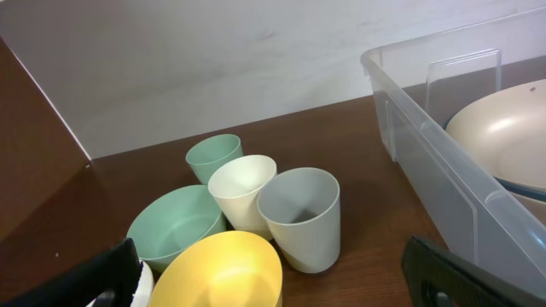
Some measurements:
- To set a cup down right next to the container seen at (435, 72), which side of the image should it go on, right or left?
- right
- Seen from the wrist camera, should the robot steer its gripper left or right to approach the blue-green cup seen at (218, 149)?
- left
